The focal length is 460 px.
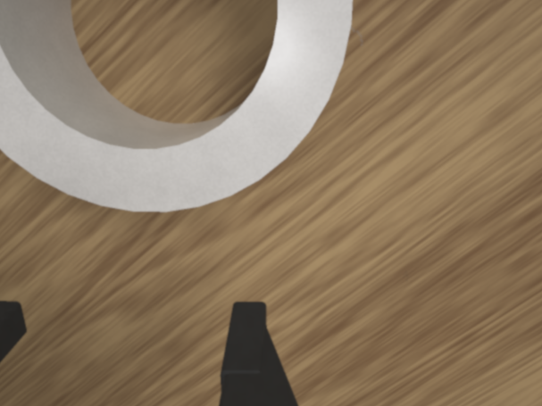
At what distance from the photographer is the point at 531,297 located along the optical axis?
0.192 meters

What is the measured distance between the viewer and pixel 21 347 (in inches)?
8.31

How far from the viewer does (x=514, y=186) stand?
0.177m

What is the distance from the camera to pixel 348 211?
7.22 inches

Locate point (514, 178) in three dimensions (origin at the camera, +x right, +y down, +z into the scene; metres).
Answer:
(0.095, -0.010, 0.176)

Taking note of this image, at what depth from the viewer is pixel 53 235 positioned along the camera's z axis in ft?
0.631

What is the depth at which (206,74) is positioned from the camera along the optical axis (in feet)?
0.554

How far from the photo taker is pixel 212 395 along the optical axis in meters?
0.215

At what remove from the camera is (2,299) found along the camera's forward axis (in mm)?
203

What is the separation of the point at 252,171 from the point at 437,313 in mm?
117

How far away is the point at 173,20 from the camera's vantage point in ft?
0.536

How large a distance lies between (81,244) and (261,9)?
0.120m

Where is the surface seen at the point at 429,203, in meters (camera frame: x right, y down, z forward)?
(0.063, 0.000, 0.181)

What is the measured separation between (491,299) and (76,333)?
184 mm

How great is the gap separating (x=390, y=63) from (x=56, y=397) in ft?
0.697

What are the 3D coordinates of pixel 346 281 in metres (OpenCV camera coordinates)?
(0.032, 0.033, 0.193)
